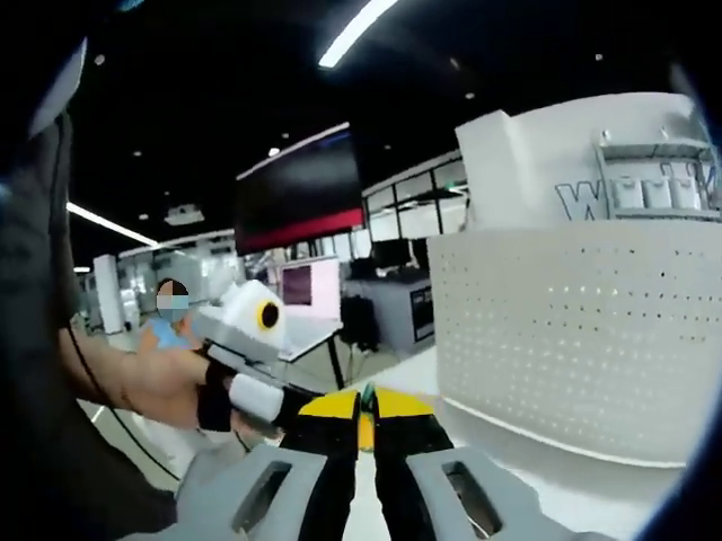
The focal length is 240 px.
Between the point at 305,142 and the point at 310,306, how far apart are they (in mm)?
587

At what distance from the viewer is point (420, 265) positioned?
3556mm

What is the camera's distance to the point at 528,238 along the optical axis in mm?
277

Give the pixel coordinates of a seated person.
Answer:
[168, 327]

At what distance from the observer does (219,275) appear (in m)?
0.174

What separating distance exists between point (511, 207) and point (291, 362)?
8.433 ft

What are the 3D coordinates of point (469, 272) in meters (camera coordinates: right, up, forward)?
(0.178, 0.012, 0.381)

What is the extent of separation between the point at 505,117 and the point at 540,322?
9.407ft

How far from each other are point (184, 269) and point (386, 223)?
465.2cm

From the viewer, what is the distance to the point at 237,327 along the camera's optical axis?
156mm

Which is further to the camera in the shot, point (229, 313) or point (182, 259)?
point (182, 259)

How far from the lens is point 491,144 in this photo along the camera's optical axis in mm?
2138

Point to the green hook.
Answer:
(368, 395)

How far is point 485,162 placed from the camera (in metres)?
2.272

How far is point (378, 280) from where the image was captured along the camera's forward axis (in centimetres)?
277.9

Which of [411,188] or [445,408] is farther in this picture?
[411,188]

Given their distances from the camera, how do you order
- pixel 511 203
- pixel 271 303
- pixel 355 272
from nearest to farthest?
pixel 271 303, pixel 511 203, pixel 355 272

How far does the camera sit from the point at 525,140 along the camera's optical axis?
1943 mm

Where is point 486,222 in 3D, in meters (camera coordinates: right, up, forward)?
(1.396, 0.648, 2.444)
